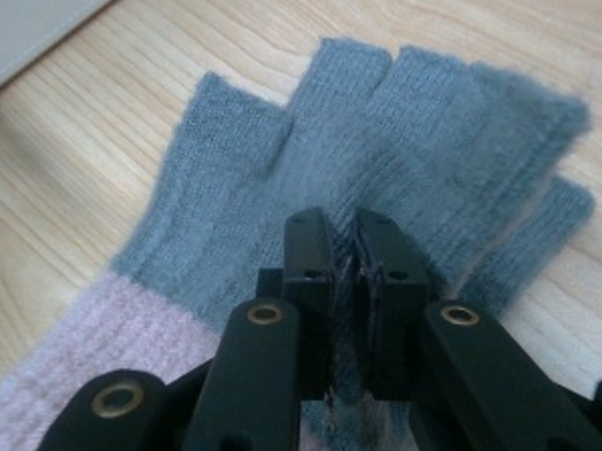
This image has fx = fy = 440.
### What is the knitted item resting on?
It is resting on a light wood-grain surface.

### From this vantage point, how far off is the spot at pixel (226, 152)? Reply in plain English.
It's about 4.5 in away.

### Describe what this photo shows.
A black gripper reaches over knitted fabric that looks like fingerless gloves, lying on a light wood surface. The fabric is mostly grey-blue with a pale pink section. Part of a pale grey object shows in the top left corner.

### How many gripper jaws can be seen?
Two jaws.

